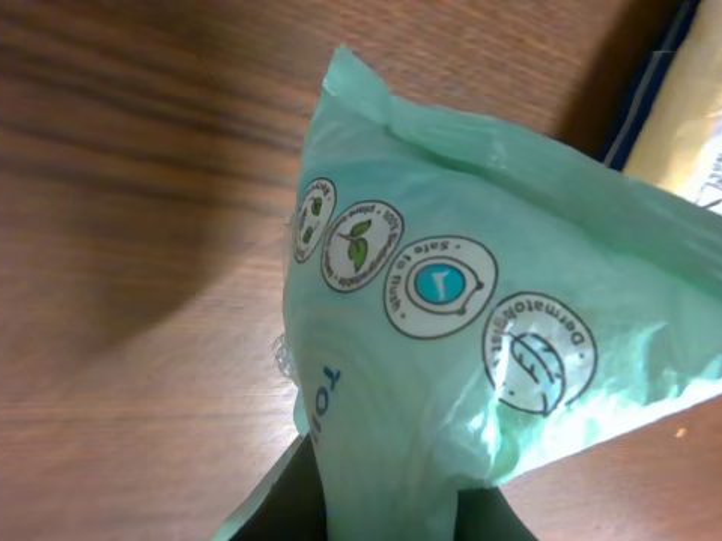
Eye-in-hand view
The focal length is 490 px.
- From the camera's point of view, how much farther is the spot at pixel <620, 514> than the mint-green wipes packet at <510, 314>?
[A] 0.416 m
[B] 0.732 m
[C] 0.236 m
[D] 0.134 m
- [C]
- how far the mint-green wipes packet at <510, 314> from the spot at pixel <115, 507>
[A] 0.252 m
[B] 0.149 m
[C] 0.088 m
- [B]
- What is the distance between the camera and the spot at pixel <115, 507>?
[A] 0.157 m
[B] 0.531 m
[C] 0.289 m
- [A]
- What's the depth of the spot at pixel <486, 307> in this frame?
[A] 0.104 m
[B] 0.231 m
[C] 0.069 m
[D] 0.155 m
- [C]
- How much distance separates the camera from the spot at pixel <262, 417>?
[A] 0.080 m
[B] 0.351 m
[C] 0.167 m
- [C]
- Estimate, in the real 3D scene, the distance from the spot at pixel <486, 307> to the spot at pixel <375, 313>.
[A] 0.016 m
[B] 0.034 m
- [A]
